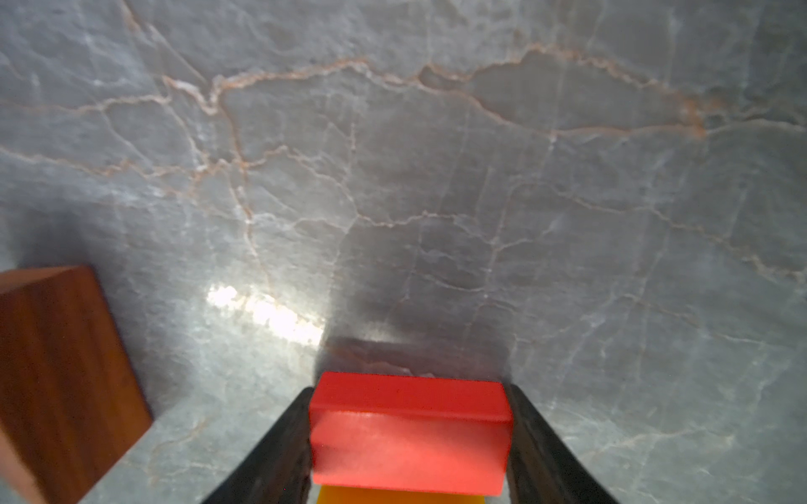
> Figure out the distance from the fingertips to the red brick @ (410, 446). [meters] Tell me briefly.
The straight-line distance between the gripper tips and the red brick @ (410, 446) is 0.014m.
